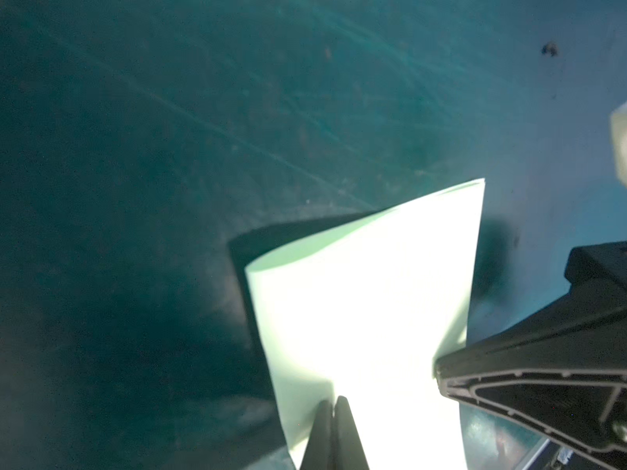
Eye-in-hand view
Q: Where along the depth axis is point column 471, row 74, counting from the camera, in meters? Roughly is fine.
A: about 0.09 m
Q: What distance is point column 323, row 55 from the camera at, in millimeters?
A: about 64 mm
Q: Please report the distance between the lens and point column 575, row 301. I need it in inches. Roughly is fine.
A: about 4 in
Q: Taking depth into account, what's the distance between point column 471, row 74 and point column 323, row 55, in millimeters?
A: about 56 mm
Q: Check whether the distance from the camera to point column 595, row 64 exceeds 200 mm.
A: nope
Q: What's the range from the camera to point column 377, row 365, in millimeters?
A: about 100 mm
